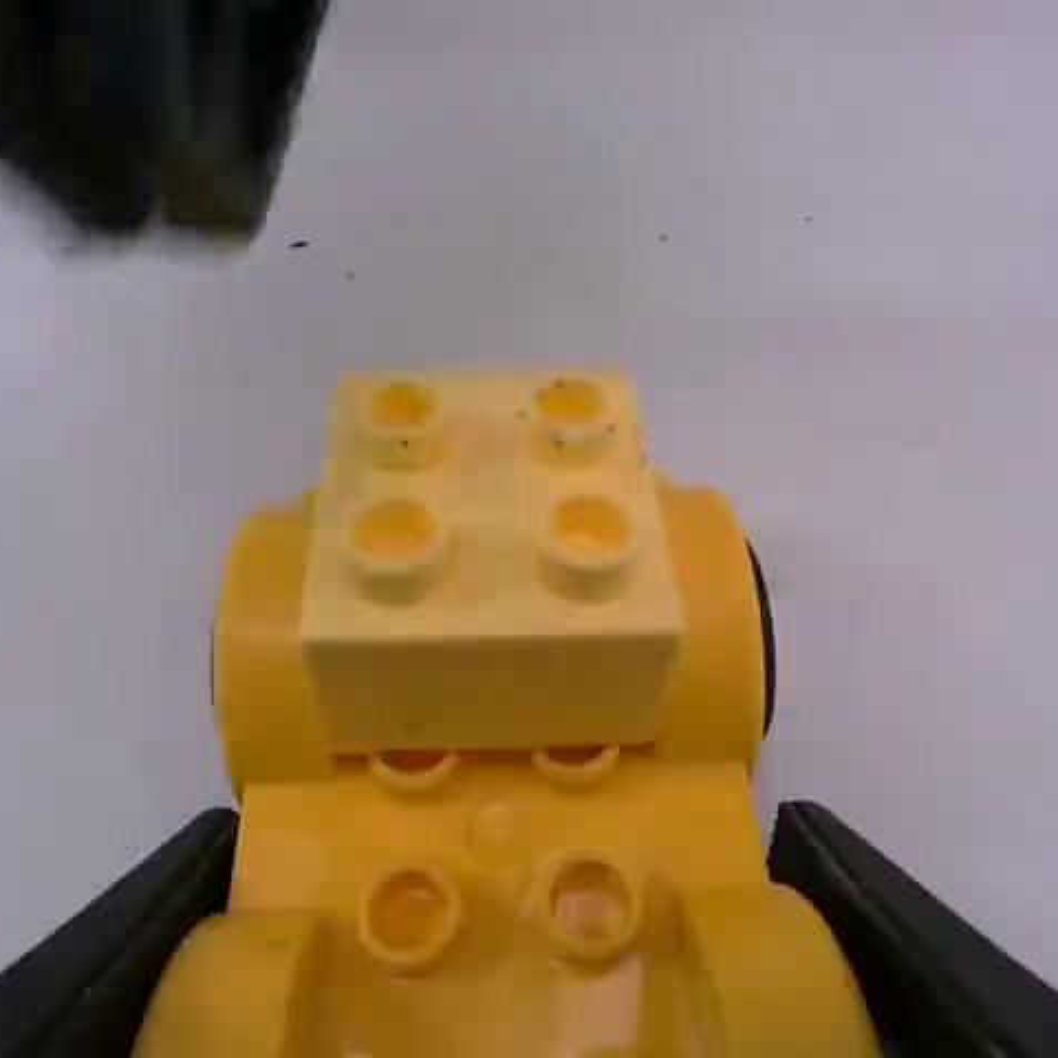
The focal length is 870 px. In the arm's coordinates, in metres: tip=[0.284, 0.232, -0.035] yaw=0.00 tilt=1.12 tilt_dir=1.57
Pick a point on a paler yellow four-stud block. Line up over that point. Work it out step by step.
Paler yellow four-stud block: pixel (488, 598)
Where the gripper would land: (522, 856)
Error right in the image ≈ -0.002 m
Error up in the image ≈ 0.012 m
Image right, in the arm's axes = (cos(yaw), sin(yaw)) = (cos(0.00), sin(0.00)) = (1.000, 0.000)
Image up, in the arm's axes = (-sin(yaw), cos(yaw)) = (0.000, 1.000)
Move = error right · image right + error up · image up = -0.002 · (1.000, 0.000) + 0.012 · (0.000, 1.000) = (-0.002, 0.012) m
New position = tip + move = (0.284, 0.232) + (-0.002, 0.012) = (0.282, 0.244) m
Length of the move = √((-0.002)² + 0.012²) = 0.012 m
Lined up to begin with (within 0.02 m)? 0.012 < 0.02, so yes
